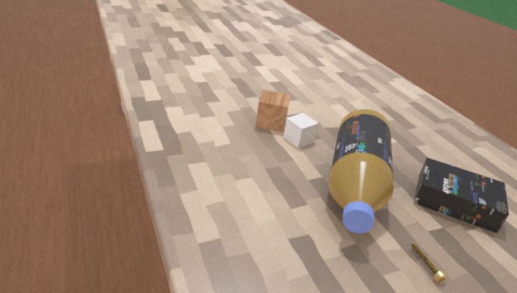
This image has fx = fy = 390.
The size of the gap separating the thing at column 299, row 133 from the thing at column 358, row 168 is 29 mm.
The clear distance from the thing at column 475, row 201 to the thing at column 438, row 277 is 75 mm.
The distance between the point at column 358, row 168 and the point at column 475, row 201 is 148 mm.
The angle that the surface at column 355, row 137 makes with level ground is 28°.
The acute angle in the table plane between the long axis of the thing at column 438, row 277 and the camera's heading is 23°.
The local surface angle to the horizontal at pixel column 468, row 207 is 90°.
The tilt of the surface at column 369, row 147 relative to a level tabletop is 1°.
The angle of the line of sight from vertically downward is 56°.
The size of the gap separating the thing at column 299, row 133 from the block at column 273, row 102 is 9 mm.
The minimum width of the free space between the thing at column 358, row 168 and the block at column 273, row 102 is 76 mm.
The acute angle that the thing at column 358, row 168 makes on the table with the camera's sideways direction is 75°.
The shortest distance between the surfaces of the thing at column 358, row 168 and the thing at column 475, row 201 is 37 mm.
